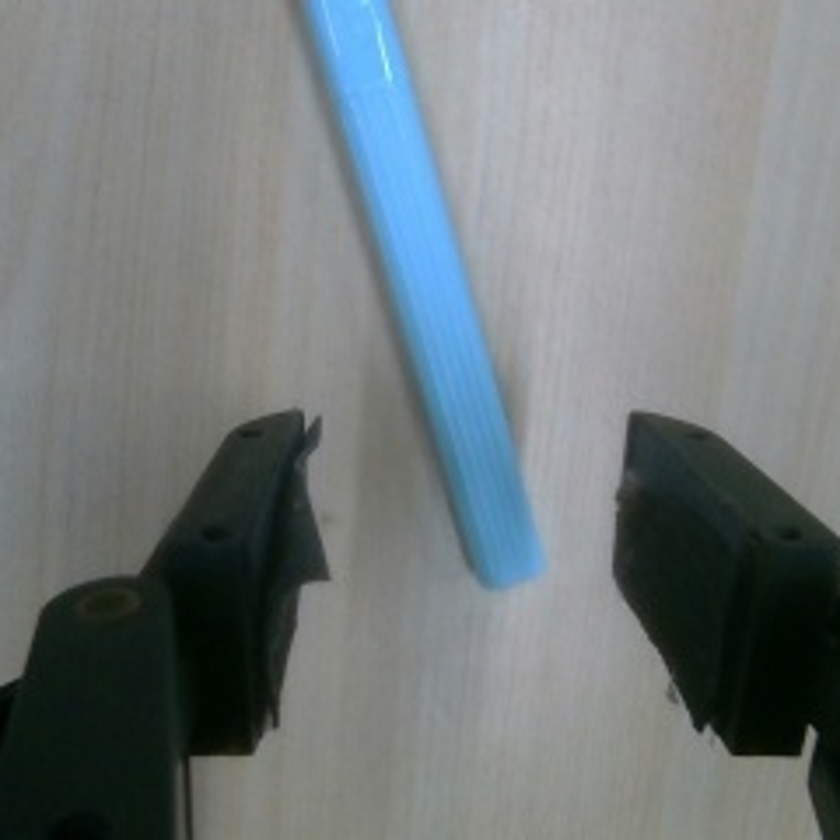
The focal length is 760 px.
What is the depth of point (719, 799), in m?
0.166
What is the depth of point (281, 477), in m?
0.085
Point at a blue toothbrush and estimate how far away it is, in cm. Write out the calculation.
Location: (425, 292)
Edges: (390, 298), (467, 275)
Size in pixels = sqrt((467 - 390)^2 + (298 - 275)^2) = 80 px
Actual size ≈ 1.4 cm
Depth = focal length * actual size / size in pixels = 760 * 1.4 / 80 = 13.3 cm
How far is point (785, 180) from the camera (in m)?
0.136
